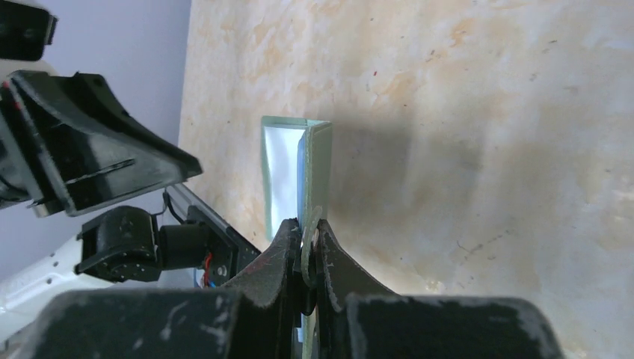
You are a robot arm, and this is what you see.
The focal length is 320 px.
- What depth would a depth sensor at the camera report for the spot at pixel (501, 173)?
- 16.0cm
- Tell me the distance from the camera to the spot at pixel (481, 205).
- 16.8cm
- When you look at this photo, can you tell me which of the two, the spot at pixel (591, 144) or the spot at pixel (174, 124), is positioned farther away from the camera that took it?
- the spot at pixel (174, 124)
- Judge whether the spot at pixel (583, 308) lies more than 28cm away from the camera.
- no
